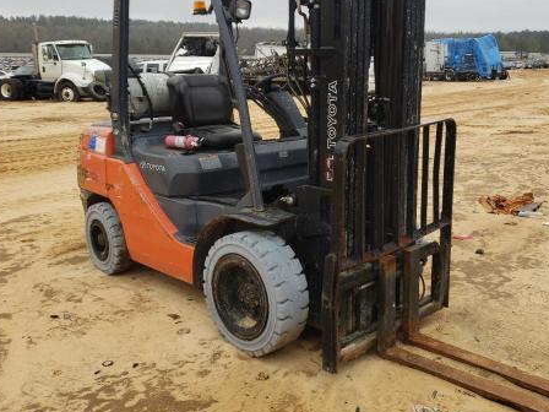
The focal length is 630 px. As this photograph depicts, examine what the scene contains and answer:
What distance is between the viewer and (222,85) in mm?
5227

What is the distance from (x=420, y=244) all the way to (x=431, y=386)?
1.00m

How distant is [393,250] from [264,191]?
3.47 ft

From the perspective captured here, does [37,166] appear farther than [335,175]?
Yes

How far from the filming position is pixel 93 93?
22.9 m

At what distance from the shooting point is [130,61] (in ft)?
16.6

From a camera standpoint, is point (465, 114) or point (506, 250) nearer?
point (506, 250)

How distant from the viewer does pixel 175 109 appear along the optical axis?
5.26 metres

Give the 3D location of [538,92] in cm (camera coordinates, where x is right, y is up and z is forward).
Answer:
(1289, 553, 3009)

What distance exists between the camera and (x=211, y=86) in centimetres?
527

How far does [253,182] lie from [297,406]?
137cm

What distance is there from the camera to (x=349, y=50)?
11.9 ft

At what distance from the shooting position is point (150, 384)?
12.8 feet

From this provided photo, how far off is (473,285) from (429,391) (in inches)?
74.8

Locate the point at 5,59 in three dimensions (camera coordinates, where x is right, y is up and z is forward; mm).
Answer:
(-25331, 13857, 61292)

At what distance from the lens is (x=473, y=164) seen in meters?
11.2

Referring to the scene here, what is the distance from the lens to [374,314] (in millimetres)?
4091

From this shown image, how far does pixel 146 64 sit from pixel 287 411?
21000 millimetres

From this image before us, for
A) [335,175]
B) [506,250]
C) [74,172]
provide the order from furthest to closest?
[74,172] → [506,250] → [335,175]

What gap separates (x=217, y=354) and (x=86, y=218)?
2.28 meters

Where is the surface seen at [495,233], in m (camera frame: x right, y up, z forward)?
(2.40, -0.30, 6.78)

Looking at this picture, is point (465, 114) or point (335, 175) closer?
point (335, 175)

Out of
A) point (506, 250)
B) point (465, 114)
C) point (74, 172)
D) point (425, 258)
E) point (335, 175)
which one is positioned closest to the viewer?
point (335, 175)
